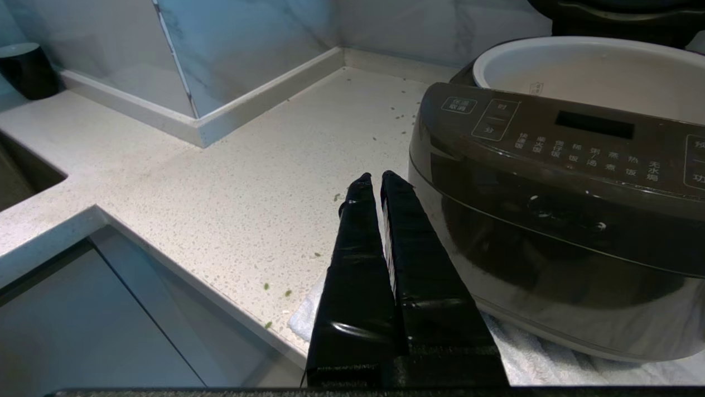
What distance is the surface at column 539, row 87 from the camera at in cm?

44.4

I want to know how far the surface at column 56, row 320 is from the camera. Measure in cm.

51.4

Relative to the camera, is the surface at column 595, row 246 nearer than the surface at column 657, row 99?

Yep.

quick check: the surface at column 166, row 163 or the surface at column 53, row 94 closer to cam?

surface at column 166, row 163

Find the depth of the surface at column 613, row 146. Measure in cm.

20.8

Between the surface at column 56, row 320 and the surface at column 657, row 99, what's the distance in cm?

81.9

